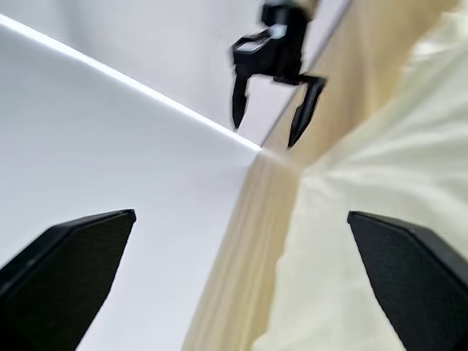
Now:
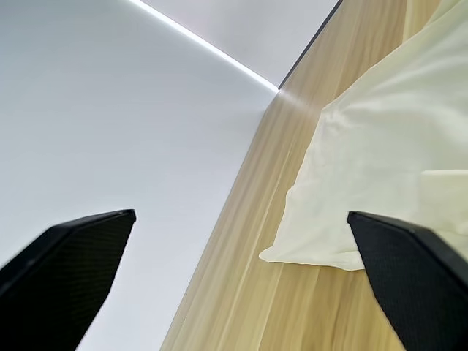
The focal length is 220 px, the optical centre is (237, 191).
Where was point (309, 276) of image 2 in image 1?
out of view
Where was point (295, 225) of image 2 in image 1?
[290, 308]
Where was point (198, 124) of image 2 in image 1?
[185, 186]
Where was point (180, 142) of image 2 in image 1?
[166, 205]
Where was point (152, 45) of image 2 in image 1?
[140, 117]
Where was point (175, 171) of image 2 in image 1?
[161, 236]
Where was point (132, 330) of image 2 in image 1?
out of view
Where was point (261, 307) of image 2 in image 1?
out of view
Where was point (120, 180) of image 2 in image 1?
hidden
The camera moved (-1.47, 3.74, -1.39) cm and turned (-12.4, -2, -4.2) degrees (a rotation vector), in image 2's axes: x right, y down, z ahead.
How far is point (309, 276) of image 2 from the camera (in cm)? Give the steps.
Match in image 1: out of view, so can't triangulate
Depth: about 22.7 cm
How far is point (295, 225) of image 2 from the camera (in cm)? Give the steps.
Match in image 1: (290, 308)
Lens distortion: small
With the camera's turn undone = (290, 308) rotated by (12.4, 2, 4.2) degrees = (287, 257)
Disparity in y = 257 - 225 = 32 px
Pixels from centre = 257 - 191 = 66 px
Depth = (focal length * move down - pixels from centre * move ahead) / disparity = (220 * 3.74 - 66 * (-1.39)) / 32 = (822.8 - (-91.74)) / 32 = 914.54 / 32 = 28.6 cm
